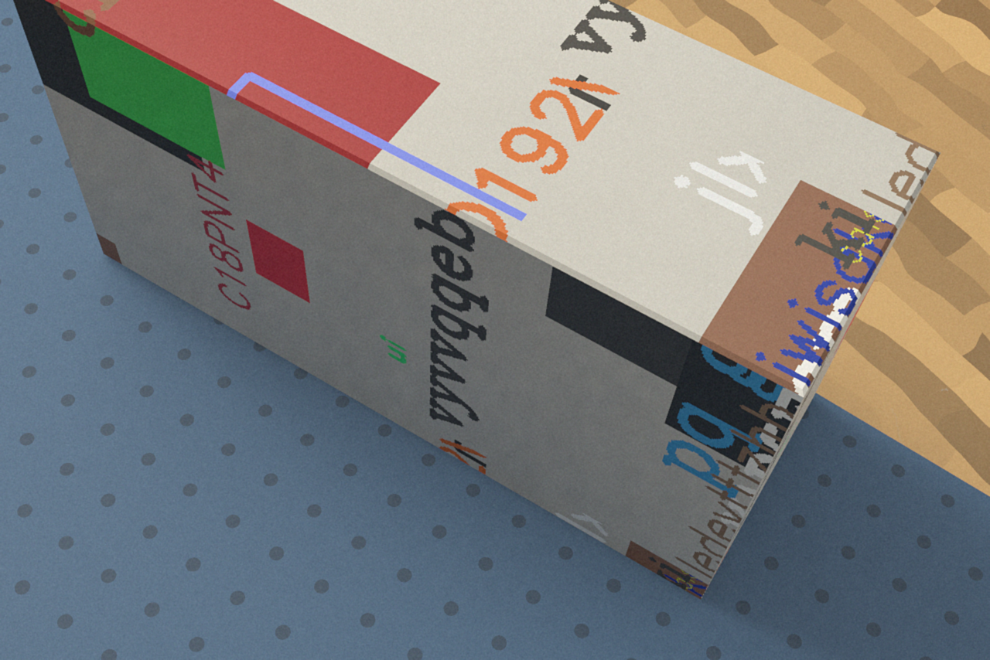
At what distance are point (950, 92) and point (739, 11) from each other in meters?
0.07

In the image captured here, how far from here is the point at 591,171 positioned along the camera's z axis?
230mm

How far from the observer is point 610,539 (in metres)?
0.29

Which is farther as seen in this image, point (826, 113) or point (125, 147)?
point (125, 147)

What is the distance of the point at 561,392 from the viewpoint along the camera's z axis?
0.822 ft

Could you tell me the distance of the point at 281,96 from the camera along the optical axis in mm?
236

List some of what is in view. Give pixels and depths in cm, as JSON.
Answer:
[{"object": "box", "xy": [497, 229], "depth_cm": 22.2}]

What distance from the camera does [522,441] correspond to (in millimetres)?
275

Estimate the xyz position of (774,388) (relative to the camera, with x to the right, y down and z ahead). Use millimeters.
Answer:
(46, 10, 211)

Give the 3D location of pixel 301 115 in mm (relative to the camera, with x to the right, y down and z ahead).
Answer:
(-35, -39, 234)

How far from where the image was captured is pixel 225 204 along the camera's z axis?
0.27 metres

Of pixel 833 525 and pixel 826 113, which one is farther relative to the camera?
pixel 833 525

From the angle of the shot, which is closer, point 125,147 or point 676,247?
point 676,247

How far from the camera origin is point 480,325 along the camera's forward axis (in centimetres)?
24.8

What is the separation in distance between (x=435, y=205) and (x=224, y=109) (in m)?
0.05

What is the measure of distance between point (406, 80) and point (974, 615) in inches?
6.76

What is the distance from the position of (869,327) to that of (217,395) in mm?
163

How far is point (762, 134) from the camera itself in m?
0.24
